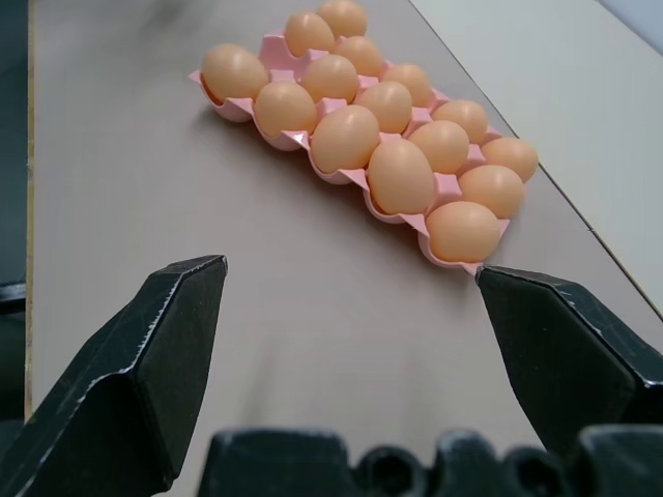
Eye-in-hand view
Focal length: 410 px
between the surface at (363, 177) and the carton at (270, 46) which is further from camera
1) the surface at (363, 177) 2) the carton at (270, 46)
2)
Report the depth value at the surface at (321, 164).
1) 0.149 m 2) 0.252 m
2)
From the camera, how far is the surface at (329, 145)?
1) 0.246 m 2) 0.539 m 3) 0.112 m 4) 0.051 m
1)
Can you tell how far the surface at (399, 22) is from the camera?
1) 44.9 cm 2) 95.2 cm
1)
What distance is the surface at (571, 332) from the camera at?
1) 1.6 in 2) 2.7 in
2)
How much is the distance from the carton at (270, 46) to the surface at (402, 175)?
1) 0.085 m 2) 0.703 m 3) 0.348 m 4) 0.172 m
4)
